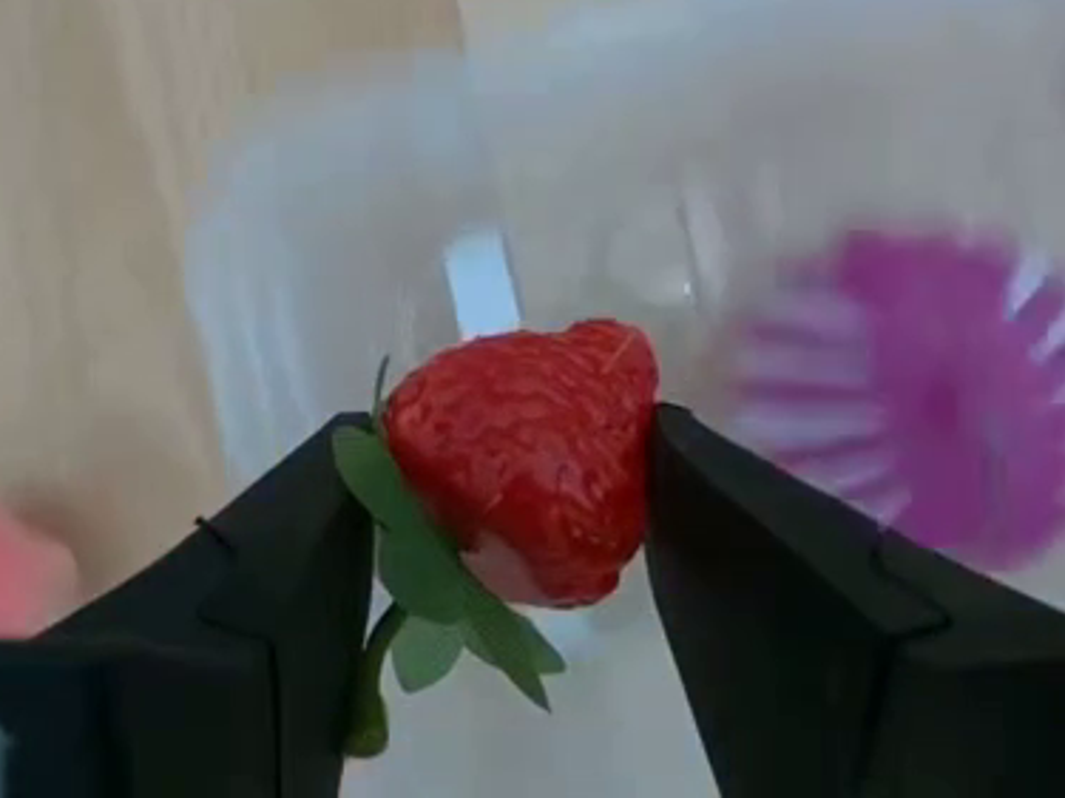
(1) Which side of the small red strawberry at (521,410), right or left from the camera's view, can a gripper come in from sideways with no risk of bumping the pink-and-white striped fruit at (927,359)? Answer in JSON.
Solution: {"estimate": "left"}
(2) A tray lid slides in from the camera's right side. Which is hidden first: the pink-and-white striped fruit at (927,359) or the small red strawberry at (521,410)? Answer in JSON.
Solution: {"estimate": "the pink-and-white striped fruit"}
